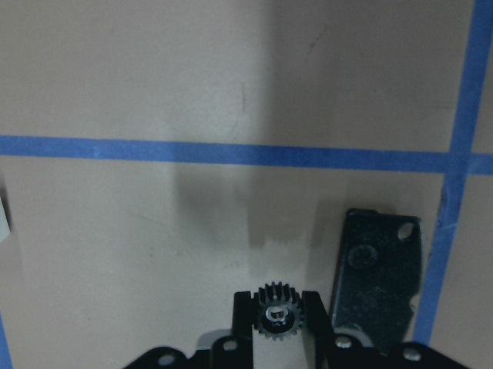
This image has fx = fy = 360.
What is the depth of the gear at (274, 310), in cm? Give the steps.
Actual size ≈ 1.7 cm
Opposite edges: (256, 312), (301, 309)
Apparent size = √((301 - 256)² + (312 - 309)²) = 45 px
Depth = focal length · actual size / apparent size = 360 · 1.7 / 45 = 13.6 cm
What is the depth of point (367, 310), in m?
0.18
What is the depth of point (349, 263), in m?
0.17
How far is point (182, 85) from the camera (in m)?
0.16
